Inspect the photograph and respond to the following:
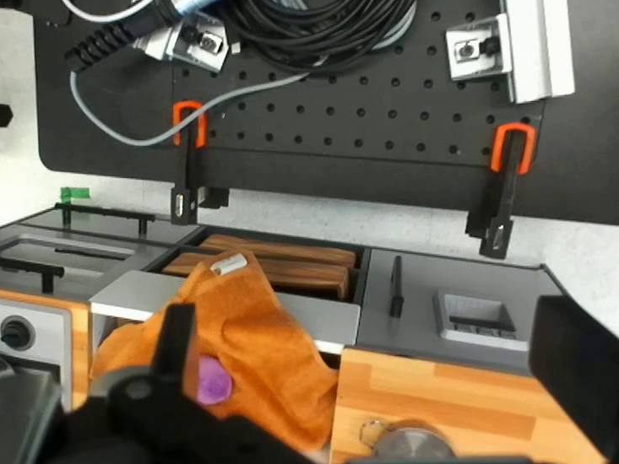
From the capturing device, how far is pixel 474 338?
0.781 metres

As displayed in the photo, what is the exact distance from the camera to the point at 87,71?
0.548m

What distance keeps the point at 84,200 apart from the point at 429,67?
1.012 m

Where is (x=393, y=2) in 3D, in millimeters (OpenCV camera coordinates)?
(62, -173, 480)

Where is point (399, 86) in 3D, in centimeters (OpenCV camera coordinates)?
(7.1, -11.7, 51.0)

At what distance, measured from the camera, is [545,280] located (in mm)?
1096

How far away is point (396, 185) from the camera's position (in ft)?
1.744

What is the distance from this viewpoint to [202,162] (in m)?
0.557

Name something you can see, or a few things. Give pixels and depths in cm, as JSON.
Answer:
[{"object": "orange towel", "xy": [256, 328], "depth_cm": 74.8}]

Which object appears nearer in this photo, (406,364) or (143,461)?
(143,461)

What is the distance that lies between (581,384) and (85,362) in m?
0.742

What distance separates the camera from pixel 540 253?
1.232 m

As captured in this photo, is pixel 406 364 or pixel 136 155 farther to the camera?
pixel 406 364

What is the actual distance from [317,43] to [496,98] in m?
0.145

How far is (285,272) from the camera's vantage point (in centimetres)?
98.5

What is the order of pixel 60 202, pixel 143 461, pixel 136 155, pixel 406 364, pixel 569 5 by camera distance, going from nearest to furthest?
pixel 143 461 < pixel 569 5 < pixel 136 155 < pixel 406 364 < pixel 60 202

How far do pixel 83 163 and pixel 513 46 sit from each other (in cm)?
38.2

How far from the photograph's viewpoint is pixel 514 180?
1.605ft
